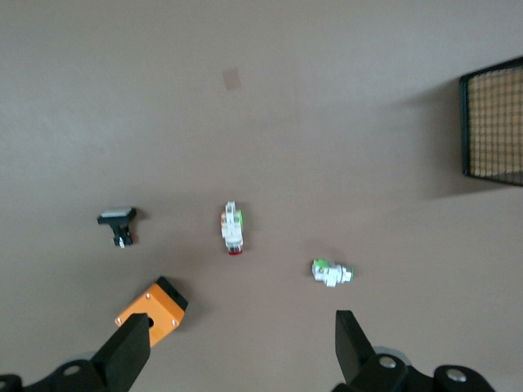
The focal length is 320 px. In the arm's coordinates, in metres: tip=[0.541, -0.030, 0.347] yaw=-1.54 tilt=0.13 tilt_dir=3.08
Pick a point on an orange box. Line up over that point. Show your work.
Orange box: pixel (157, 309)
Where the gripper would land: (260, 190)
Error right in the picture ≈ -0.161 m
Error up in the picture ≈ -0.170 m
Picture right, in the arm's axes = (cos(yaw), sin(yaw)) = (cos(-1.54), sin(-1.54)) = (0.031, -1.000)
Picture up, in the arm's axes = (-sin(yaw), cos(yaw)) = (1.000, 0.031)
Move = error right * picture right + error up * picture up = -0.161 * (0.031, -1.000) + (-0.170) * (1.000, 0.031) = (-0.175, 0.156) m
Target = tip + move = (0.541, -0.030) + (-0.175, 0.156) = (0.366, 0.126) m
Length of the move = sqrt((-0.175)^2 + 0.156^2) = 0.234 m
Lined up already (within 0.02 m)? 0.234 >= 0.02, so no
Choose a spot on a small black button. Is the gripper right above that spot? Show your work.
Small black button: pixel (119, 223)
Where the gripper would land: (260, 190)
Error right in the picture ≈ -0.221 m
Error up in the picture ≈ -0.042 m
Picture right, in the arm's axes = (cos(yaw), sin(yaw)) = (cos(-1.54), sin(-1.54)) = (0.031, -1.000)
Picture up, in the arm's axes = (-sin(yaw), cos(yaw)) = (1.000, 0.031)
Move = error right * picture right + error up * picture up = -0.221 * (0.031, -1.000) + (-0.042) * (1.000, 0.031) = (-0.049, 0.220) m
Target = tip + move = (0.541, -0.030) + (-0.049, 0.220) = (0.492, 0.190) m
Length of the move = sqrt((-0.049)^2 + 0.220^2) = 0.225 m
Lined up (within 0.02 m)? 0.225 >= 0.02, so no
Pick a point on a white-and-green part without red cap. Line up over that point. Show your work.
White-and-green part without red cap: pixel (331, 272)
Where the gripper would land: (260, 190)
Error right in the picture ≈ 0.113 m
Error up in the picture ≈ -0.131 m
Picture right, in the arm's axes = (cos(yaw), sin(yaw)) = (cos(-1.54), sin(-1.54)) = (0.031, -1.000)
Picture up, in the arm's axes = (-sin(yaw), cos(yaw)) = (1.000, 0.031)
Move = error right * picture right + error up * picture up = 0.113 * (0.031, -1.000) + (-0.131) * (1.000, 0.031) = (-0.127, -0.117) m
Target = tip + move = (0.541, -0.030) + (-0.127, -0.117) = (0.414, -0.147) m
Length of the move = sqrt((-0.127)^2 + (-0.117)^2) = 0.173 m
Lined up already (within 0.02 m)? 0.173 >= 0.02, so no
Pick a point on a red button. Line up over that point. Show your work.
Red button: pixel (235, 253)
Where the gripper would land: (260, 190)
Error right in the picture ≈ -0.041 m
Error up in the picture ≈ -0.098 m
Picture right, in the arm's axes = (cos(yaw), sin(yaw)) = (cos(-1.54), sin(-1.54)) = (0.031, -1.000)
Picture up, in the arm's axes = (-sin(yaw), cos(yaw)) = (1.000, 0.031)
Move = error right * picture right + error up * picture up = -0.041 * (0.031, -1.000) + (-0.098) * (1.000, 0.031) = (-0.099, 0.038) m
Target = tip + move = (0.541, -0.030) + (-0.099, 0.038) = (0.442, 0.008) m
Length of the move = sqrt((-0.099)^2 + 0.038^2) = 0.106 m
Lined up already (within 0.02 m)? 0.106 >= 0.02, so no
